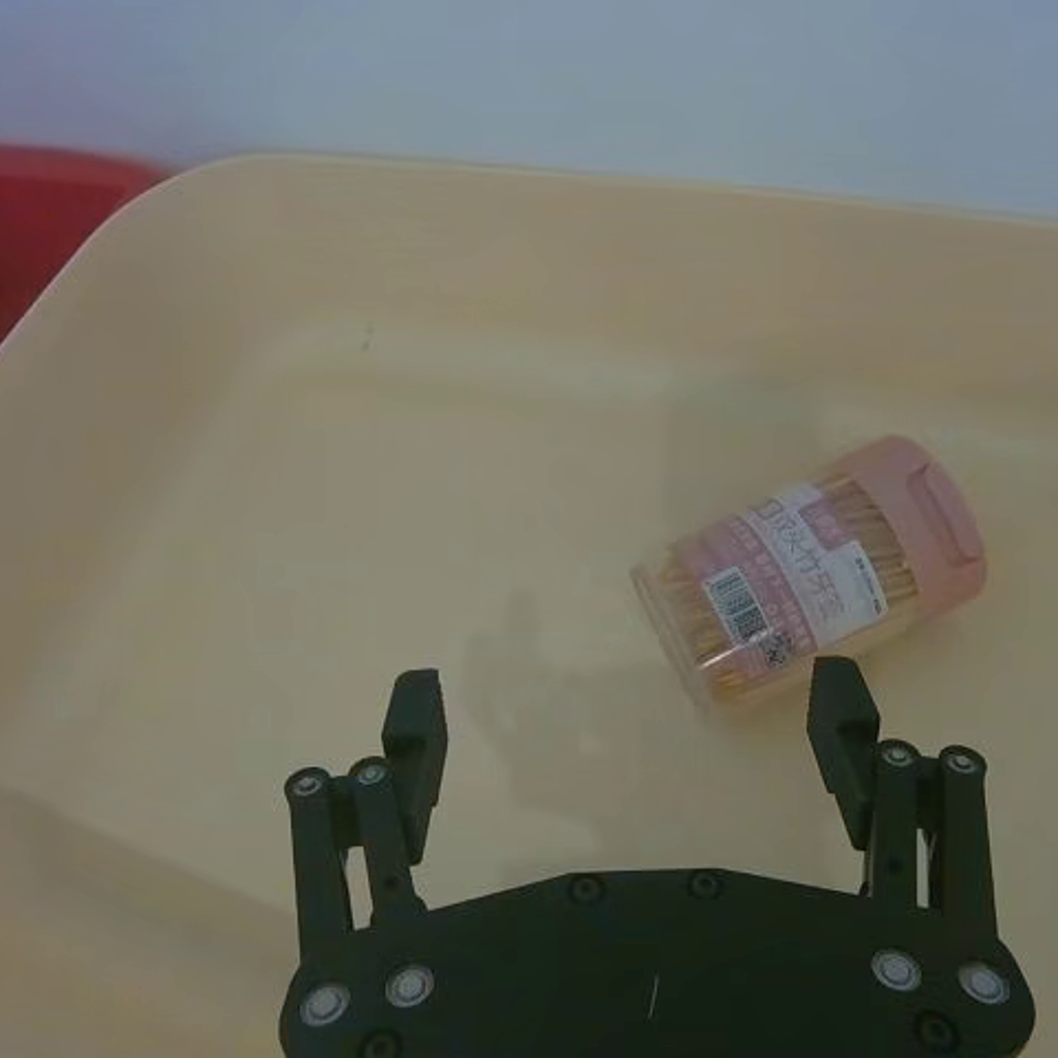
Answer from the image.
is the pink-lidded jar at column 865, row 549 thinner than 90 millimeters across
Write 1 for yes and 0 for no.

1

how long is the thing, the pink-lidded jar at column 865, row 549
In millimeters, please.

85

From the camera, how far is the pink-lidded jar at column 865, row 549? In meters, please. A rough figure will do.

0.22

